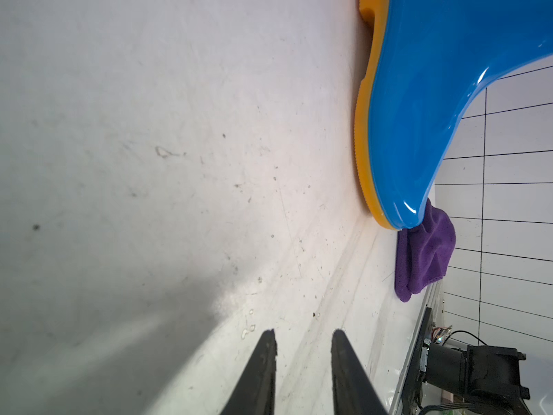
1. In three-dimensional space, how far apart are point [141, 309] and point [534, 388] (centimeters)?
Around 48.4 centimeters.
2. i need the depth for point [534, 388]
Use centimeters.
Around 28.4 centimeters.
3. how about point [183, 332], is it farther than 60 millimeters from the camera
Yes.
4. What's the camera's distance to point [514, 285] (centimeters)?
Around 50.3 centimeters.
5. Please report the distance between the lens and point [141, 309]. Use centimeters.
Around 8.0 centimeters.
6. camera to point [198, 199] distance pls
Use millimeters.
Around 93 millimeters.
